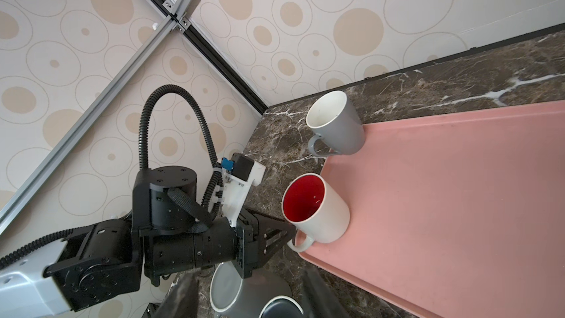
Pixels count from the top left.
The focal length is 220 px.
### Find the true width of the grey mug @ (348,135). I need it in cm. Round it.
9 cm

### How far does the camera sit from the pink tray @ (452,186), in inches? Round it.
12 in

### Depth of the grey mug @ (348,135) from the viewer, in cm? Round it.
40 cm

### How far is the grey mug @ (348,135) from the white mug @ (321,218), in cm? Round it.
16 cm

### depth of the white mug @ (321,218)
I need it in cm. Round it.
33 cm

